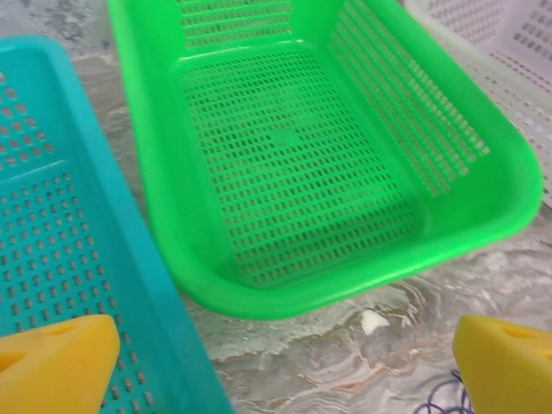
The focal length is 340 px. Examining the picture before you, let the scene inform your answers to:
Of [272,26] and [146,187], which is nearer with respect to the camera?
[146,187]

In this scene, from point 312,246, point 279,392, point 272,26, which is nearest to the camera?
point 279,392

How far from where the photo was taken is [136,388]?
23.0 centimetres

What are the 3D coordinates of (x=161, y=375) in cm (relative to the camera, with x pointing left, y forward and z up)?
(8.2, 23.3, -11.7)

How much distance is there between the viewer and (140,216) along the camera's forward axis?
0.184 m

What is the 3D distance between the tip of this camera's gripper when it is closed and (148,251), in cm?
10.7

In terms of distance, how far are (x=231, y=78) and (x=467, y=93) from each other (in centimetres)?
25.0

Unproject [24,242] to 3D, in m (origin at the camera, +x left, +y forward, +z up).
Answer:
(0.211, 0.276, -0.029)

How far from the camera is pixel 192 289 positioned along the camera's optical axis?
0.173m

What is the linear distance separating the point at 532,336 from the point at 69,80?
0.286 m

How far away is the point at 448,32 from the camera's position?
11.63 inches

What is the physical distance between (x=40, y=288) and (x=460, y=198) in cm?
34.4

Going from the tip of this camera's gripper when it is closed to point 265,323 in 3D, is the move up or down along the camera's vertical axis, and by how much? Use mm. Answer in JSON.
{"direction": "down", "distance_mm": 54}

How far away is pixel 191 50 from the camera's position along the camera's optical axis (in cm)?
40.1

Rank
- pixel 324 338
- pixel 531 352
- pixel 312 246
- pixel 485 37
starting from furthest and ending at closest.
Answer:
pixel 485 37, pixel 312 246, pixel 324 338, pixel 531 352

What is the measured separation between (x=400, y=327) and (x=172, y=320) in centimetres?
18.7

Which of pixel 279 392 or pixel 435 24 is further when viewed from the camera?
pixel 435 24

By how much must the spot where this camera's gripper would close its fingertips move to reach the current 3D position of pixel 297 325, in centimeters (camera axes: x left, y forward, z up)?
(-1.3, 17.0, -5.7)

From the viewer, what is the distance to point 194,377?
145mm

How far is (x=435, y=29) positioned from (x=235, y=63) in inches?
8.84

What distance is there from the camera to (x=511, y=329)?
0.263ft

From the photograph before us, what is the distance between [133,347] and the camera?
242 millimetres

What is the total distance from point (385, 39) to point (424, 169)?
134 mm

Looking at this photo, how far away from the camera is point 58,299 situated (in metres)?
0.255

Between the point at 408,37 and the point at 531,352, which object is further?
the point at 408,37

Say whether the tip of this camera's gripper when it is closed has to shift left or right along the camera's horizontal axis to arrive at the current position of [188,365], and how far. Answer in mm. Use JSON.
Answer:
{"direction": "left", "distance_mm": 42}

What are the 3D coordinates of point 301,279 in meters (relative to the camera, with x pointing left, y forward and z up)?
(-0.017, 0.278, -0.059)
